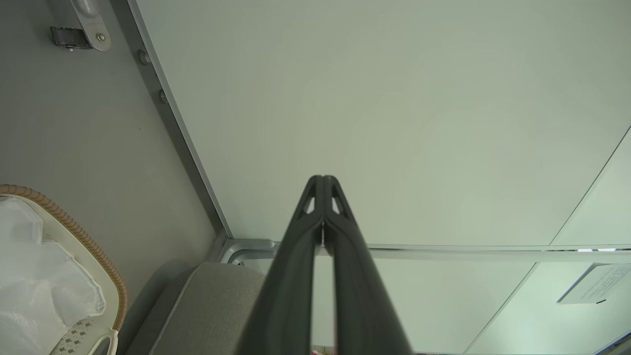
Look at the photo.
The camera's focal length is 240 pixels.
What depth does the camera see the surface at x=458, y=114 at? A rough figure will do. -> 54 centimetres
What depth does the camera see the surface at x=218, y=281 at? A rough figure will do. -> 62 centimetres
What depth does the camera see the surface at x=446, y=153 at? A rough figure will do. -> 61 centimetres
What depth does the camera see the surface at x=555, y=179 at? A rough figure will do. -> 61 centimetres
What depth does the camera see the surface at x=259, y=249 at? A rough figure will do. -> 91 centimetres
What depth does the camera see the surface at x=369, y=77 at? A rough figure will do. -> 52 centimetres
